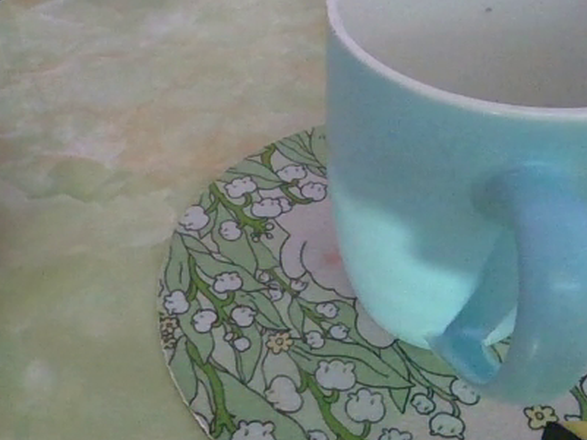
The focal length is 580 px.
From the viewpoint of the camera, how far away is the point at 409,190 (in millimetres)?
128

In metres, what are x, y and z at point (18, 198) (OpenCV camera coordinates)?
(-0.121, -0.010, 0.245)

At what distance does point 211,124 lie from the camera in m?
0.277

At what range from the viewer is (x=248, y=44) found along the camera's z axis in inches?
12.93

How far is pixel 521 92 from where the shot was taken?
16.5cm

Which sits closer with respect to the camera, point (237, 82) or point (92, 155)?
point (92, 155)

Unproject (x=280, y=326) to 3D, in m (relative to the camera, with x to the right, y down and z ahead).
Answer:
(-0.005, 0.036, 0.195)

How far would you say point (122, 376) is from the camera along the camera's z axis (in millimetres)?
185

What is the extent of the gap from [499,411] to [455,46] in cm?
10.7

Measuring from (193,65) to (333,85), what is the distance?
7.73 inches

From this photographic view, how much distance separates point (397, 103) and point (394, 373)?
9.9 centimetres

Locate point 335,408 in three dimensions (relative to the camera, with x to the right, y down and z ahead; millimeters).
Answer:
(13, 57, 175)

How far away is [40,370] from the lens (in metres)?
0.186

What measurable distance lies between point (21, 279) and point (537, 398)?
0.183 metres

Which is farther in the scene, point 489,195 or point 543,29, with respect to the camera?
point 543,29

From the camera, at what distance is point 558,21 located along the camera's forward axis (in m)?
0.154

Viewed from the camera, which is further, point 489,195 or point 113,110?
point 113,110

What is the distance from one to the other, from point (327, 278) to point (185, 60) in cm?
17.1

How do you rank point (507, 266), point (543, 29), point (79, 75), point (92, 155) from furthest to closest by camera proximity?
1. point (79, 75)
2. point (92, 155)
3. point (543, 29)
4. point (507, 266)

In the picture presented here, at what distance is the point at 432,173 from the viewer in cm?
12.0

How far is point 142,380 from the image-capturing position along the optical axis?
0.184 meters

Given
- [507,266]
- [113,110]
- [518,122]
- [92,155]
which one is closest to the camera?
[518,122]

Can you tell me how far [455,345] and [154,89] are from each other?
0.702ft
